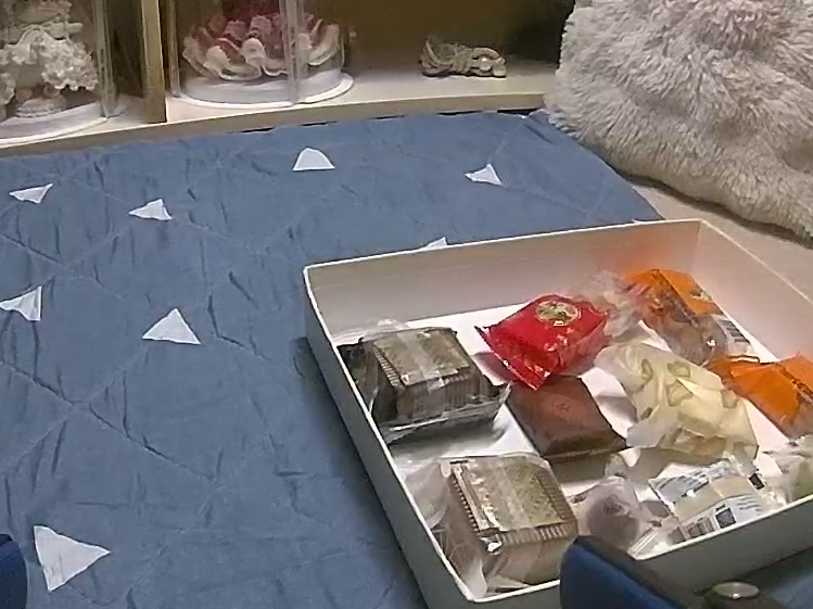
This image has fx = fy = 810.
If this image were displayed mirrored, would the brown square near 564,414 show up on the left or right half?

left

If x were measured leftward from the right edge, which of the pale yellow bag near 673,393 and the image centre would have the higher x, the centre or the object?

the centre

